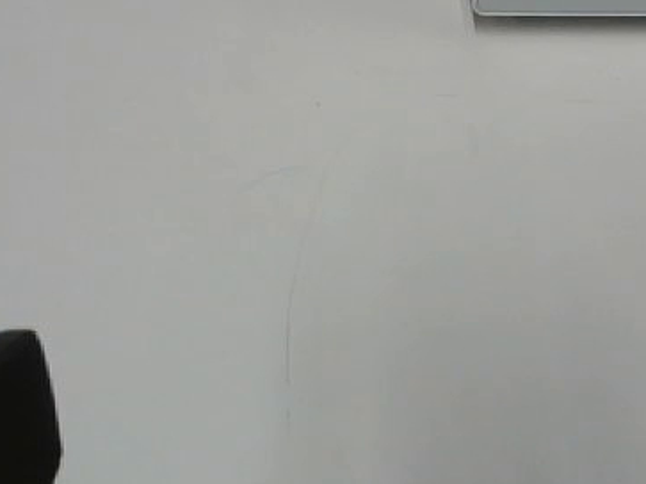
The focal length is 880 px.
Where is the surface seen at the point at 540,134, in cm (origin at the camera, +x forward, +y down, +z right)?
(48.0, -6.0, 12.1)

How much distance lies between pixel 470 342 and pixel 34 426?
12.03 inches

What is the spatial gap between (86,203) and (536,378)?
248mm

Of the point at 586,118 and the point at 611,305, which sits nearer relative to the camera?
the point at 611,305

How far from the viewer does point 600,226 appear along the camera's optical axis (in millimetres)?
439

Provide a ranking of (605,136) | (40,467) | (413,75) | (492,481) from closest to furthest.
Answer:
1. (40,467)
2. (492,481)
3. (605,136)
4. (413,75)

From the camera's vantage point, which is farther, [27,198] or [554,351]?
[27,198]

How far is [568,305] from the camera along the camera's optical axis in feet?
1.36

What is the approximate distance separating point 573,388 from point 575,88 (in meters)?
0.19

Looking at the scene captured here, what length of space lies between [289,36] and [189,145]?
10.4cm

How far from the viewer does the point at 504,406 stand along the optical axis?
38.6 cm

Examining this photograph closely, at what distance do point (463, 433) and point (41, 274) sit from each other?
0.22m

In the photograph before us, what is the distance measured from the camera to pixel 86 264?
45.1 centimetres

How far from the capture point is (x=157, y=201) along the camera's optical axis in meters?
0.47

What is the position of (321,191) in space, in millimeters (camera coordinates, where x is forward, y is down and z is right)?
(468, -27, -1)

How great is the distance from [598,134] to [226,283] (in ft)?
0.72

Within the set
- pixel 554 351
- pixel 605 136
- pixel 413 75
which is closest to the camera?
pixel 554 351

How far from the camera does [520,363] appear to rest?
1.303 ft

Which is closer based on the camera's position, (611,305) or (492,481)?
(492,481)

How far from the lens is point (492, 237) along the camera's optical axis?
0.44 meters

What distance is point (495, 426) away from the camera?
381 mm

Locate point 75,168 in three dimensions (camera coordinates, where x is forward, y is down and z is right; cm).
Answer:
(49.1, -4.1, -13.3)

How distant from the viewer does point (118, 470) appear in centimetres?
38.4
